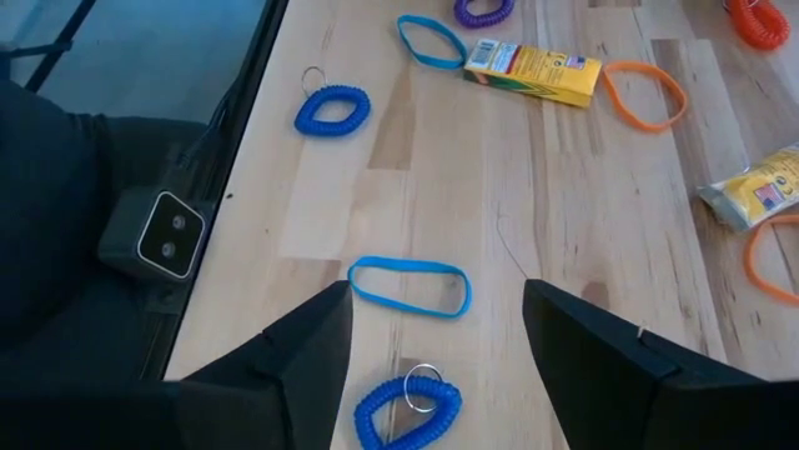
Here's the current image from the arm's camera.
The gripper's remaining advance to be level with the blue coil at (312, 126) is 21.1 cm.
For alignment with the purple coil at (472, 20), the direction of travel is right.
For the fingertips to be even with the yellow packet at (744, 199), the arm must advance 12.9 cm.
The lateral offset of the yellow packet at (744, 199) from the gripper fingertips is 18.5 cm right.
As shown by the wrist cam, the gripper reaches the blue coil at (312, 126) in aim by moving up.
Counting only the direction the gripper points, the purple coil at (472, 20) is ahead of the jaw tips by 28.3 cm.
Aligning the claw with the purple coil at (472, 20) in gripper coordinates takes 4.3 cm right and 9.8 cm up.
